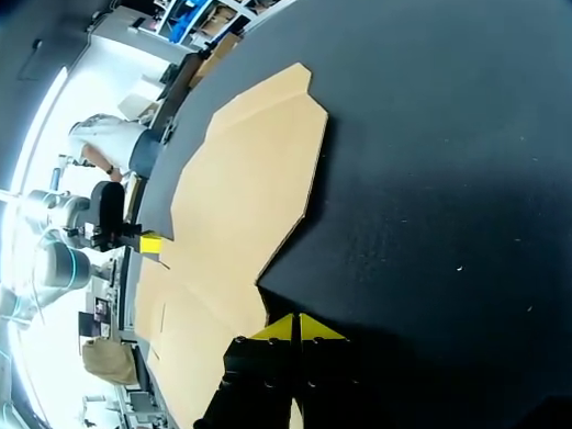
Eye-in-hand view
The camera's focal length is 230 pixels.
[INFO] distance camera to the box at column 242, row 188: 17.8 cm
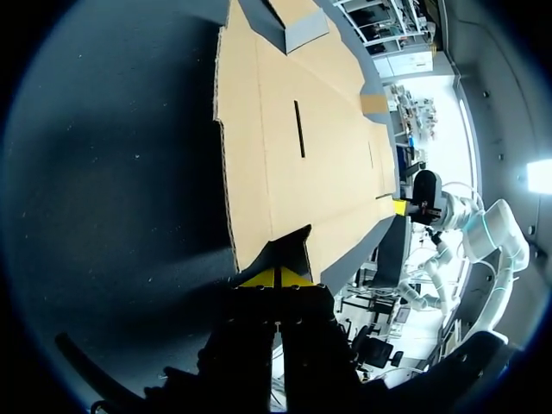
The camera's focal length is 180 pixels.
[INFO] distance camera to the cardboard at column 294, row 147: 11.3 cm
